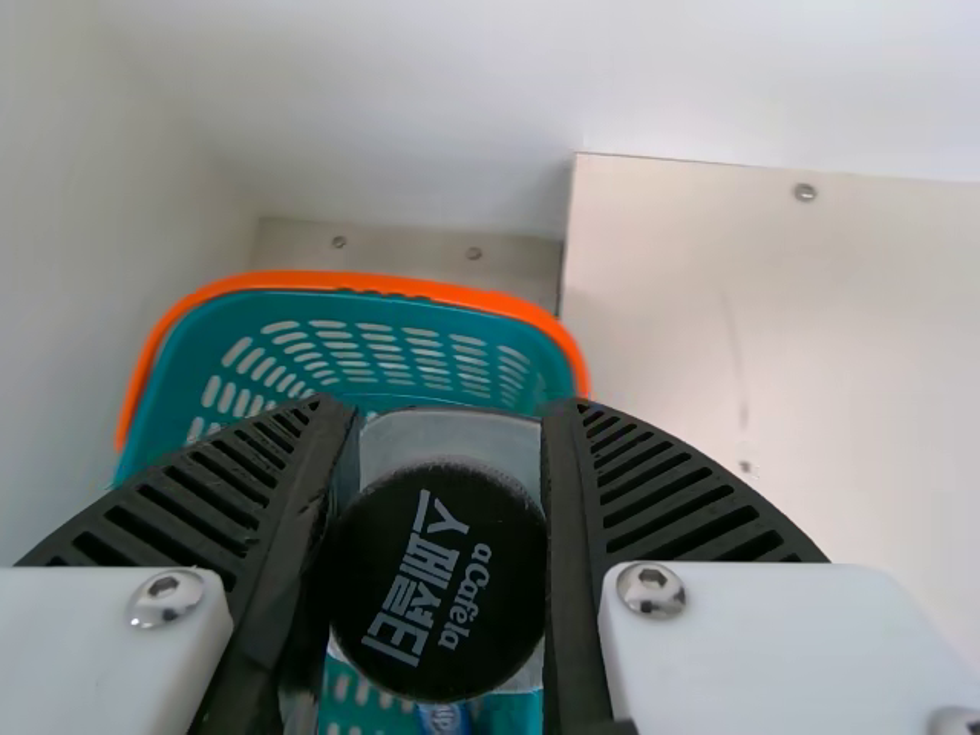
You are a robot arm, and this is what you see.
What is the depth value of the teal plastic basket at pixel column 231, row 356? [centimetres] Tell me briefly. Maybe 42.3 cm.
